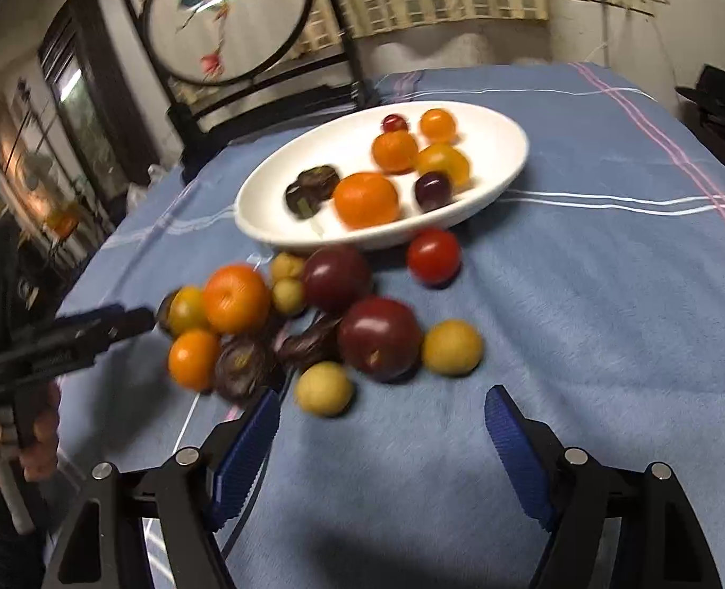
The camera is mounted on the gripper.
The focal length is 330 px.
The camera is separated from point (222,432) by 8.1 centimetres.
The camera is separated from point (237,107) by 116.0 centimetres.
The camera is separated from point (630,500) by 4.7 centimetres.
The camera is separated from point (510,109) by 33.6 centimetres.
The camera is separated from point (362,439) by 13.8 centimetres.
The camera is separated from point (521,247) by 18.6 centimetres.
